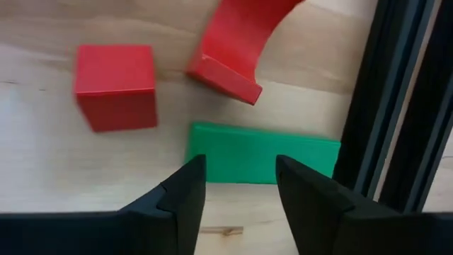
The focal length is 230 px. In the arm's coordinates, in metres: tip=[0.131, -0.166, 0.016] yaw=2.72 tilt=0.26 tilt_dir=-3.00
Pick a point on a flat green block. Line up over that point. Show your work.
Flat green block: at (262, 151)
Where the gripper would land: (235, 151)
Error right in the picture ≈ 0.016 m
Error up in the picture ≈ -0.002 m
Picture right, in the arm's axes = (cos(yaw), sin(yaw)) = (cos(2.72), sin(2.72)) = (-0.912, 0.409)
Picture up, in the arm's axes = (-sin(yaw), cos(yaw)) = (-0.409, -0.912)
Move = error right * picture right + error up * picture up = 0.016 * (-0.912, 0.409) + (-0.002) * (-0.409, -0.912) = (-0.014, 0.008) m
Goal = tip + move = (0.131, -0.166) + (-0.014, 0.008) = (0.117, -0.158) m
Length of the move = sqrt((-0.014)^2 + 0.008^2) = 0.016 m
Lined up before the move (within 0.02 m)? 0.016 < 0.02, so yes
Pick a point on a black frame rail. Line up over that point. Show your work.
Black frame rail: at (396, 106)
Where the gripper would land: (235, 151)
Error right in the picture ≈ 0.117 m
Error up in the picture ≈ 0.022 m
Picture right, in the arm's axes = (cos(yaw), sin(yaw)) = (cos(2.72), sin(2.72)) = (-0.912, 0.409)
Picture up, in the arm's axes = (-sin(yaw), cos(yaw)) = (-0.409, -0.912)
Move = error right * picture right + error up * picture up = 0.117 * (-0.912, 0.409) + 0.022 * (-0.409, -0.912) = (-0.116, 0.028) m
Goal = tip + move = (0.131, -0.166) + (-0.116, 0.028) = (0.015, -0.138) m
Length of the move = sqrt((-0.116)^2 + 0.028^2) = 0.119 m
Lined up before the move (within 0.02 m)? 0.119 >= 0.02, so no
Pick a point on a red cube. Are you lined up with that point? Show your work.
Red cube: at (115, 87)
Where the gripper would land: (235, 151)
Error right in the picture ≈ -0.057 m
Error up in the picture ≈ 0.037 m
Picture right, in the arm's axes = (cos(yaw), sin(yaw)) = (cos(2.72), sin(2.72)) = (-0.912, 0.409)
Picture up, in the arm's axes = (-sin(yaw), cos(yaw)) = (-0.409, -0.912)
Move = error right * picture right + error up * picture up = -0.057 * (-0.912, 0.409) + 0.037 * (-0.409, -0.912) = (0.037, -0.057) m
Goal = tip + move = (0.131, -0.166) + (0.037, -0.057) = (0.168, -0.223) m
Length of the move = sqrt(0.037^2 + (-0.057)^2) = 0.068 m
Lined up (within 0.02 m)? 0.068 >= 0.02, so no
